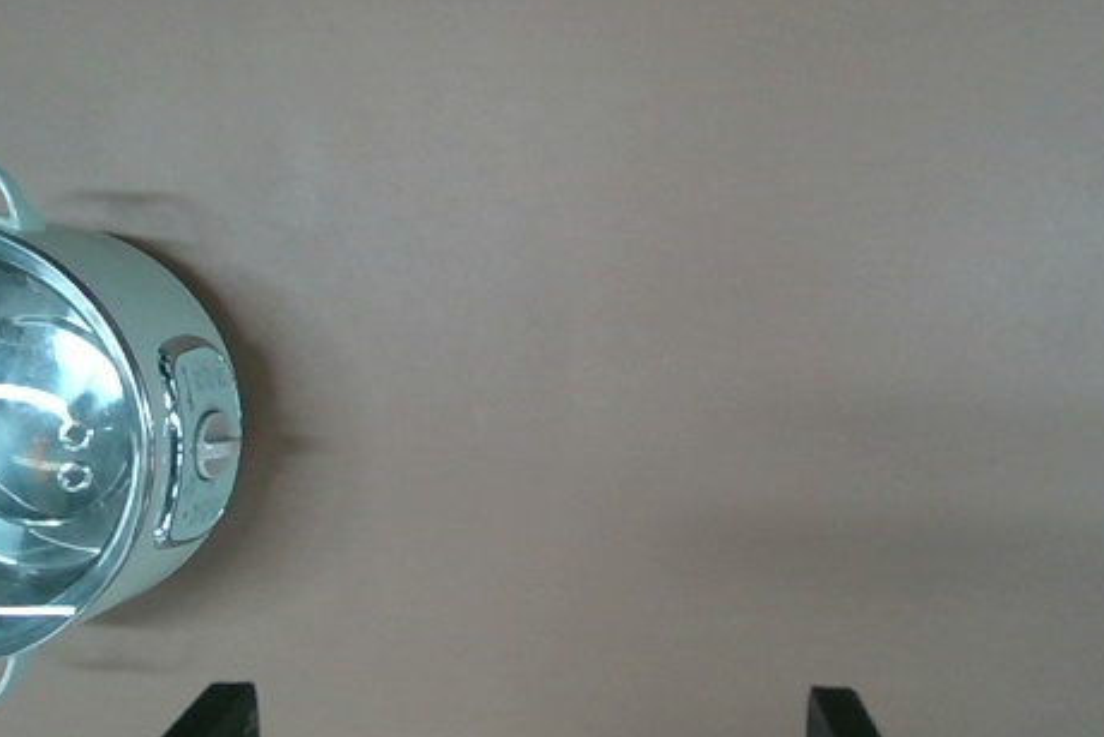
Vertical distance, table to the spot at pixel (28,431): 47 mm
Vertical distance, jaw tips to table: 453 mm
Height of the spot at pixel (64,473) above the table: 50 mm
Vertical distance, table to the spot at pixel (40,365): 51 mm
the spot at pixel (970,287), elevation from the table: 0 mm
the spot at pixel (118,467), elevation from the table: 54 mm
